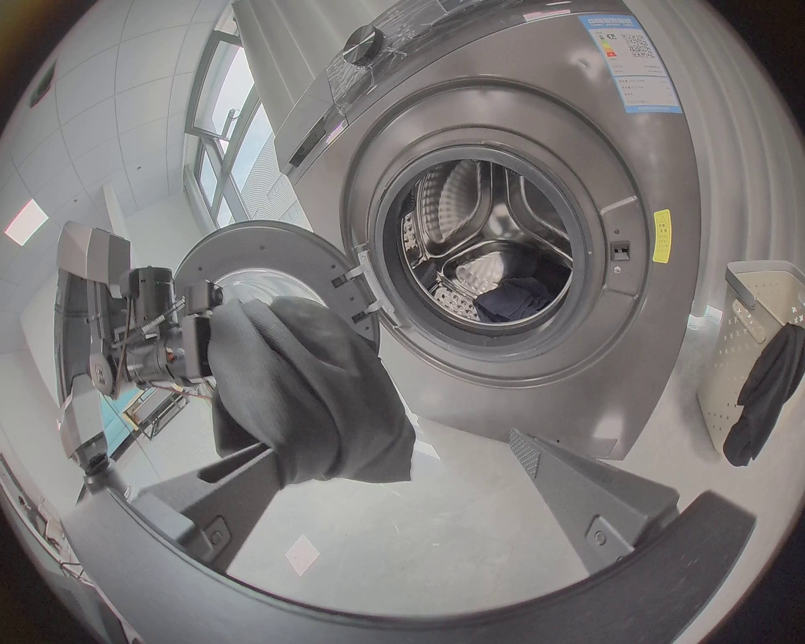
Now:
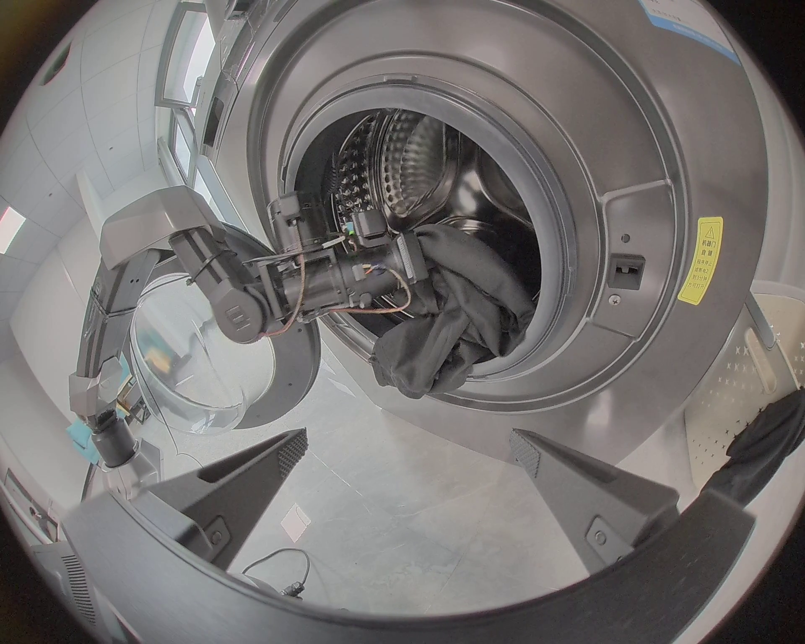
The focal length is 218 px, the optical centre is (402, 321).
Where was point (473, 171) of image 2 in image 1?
[502, 203]
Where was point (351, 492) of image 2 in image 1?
[393, 497]
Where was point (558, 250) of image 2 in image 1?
[580, 241]
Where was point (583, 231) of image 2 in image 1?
[593, 229]
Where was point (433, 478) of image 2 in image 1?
[477, 475]
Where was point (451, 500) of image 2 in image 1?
[497, 493]
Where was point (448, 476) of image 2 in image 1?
[492, 472]
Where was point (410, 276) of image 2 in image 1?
moved
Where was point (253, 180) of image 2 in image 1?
[343, 197]
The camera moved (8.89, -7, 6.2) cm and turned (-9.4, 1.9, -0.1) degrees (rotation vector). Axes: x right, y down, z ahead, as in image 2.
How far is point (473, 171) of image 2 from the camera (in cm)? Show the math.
Match in image 1: (502, 203)
Lens distortion: too large to triangulate
Depth ≈ 32.7 cm
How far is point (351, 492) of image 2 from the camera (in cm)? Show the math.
Match in image 1: (393, 497)
Lens distortion: too large to triangulate
Depth ≈ 45.1 cm
